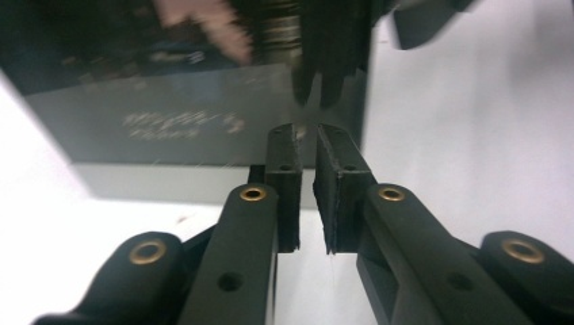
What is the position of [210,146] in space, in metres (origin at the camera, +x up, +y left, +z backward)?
(0.008, 0.038, -0.145)

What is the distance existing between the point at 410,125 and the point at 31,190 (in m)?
0.249

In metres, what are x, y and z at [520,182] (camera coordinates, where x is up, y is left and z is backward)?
(-0.010, -0.124, -0.155)

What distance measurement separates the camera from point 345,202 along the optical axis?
3.19 inches

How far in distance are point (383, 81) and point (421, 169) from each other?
74mm

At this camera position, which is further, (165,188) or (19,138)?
(19,138)

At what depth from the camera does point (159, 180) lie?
0.165 meters

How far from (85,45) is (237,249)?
0.114m

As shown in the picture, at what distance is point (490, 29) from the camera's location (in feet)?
0.739

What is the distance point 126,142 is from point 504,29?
10.84 inches

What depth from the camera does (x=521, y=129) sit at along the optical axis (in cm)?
17.3

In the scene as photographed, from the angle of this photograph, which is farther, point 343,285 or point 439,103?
point 439,103

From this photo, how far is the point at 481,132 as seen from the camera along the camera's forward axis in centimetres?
17.5

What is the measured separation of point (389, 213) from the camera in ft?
0.219

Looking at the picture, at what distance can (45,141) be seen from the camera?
21.6 centimetres

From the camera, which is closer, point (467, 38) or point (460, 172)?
point (460, 172)

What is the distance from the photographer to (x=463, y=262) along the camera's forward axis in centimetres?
5.3
